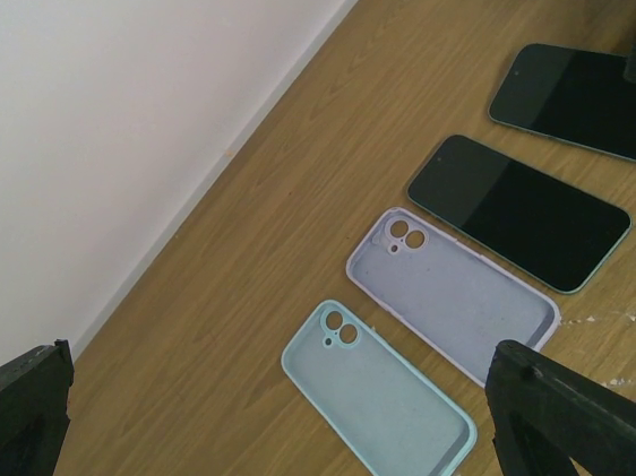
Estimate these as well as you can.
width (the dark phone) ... 7.0 centimeters
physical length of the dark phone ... 14.6 centimeters
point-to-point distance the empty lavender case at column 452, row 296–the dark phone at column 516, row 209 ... 8.1 centimeters
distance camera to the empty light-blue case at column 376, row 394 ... 33.9 centimeters
